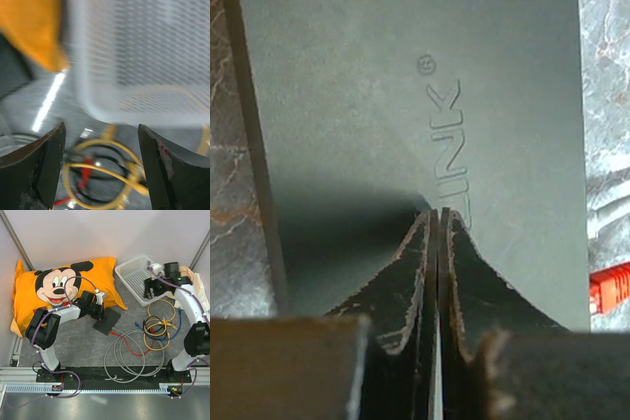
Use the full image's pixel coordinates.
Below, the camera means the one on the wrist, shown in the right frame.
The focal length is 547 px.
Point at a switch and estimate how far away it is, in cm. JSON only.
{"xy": [409, 57], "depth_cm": 14.3}
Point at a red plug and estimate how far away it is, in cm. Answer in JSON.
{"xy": [615, 287], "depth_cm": 20.5}
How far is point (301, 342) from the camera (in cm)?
3.3
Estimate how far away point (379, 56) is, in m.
0.139
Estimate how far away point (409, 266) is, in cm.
10.4
